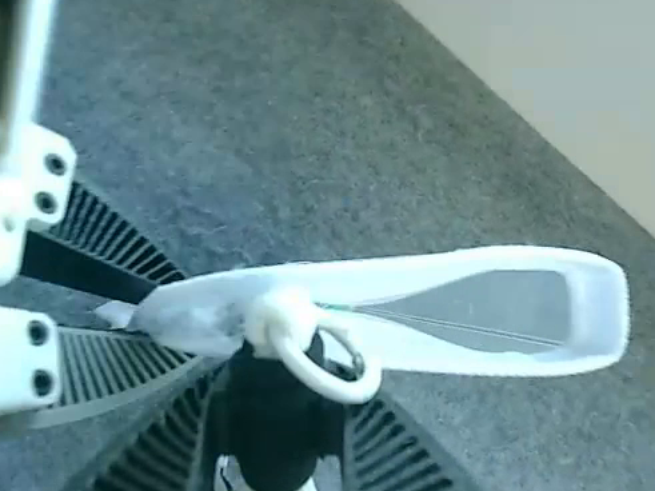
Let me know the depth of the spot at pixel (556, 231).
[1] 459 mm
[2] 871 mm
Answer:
[1]
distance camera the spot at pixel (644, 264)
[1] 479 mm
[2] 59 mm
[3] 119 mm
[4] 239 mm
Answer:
[1]
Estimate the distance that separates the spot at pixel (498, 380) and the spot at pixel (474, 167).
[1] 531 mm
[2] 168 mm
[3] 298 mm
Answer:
[2]
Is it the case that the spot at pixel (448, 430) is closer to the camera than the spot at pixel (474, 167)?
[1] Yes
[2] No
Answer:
[1]
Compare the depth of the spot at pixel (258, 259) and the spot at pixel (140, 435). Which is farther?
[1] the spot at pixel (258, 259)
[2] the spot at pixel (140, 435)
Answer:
[1]
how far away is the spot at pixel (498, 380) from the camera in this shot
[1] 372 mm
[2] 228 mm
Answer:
[1]
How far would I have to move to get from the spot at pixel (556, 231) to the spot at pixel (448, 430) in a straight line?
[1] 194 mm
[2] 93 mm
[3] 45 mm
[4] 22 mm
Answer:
[1]
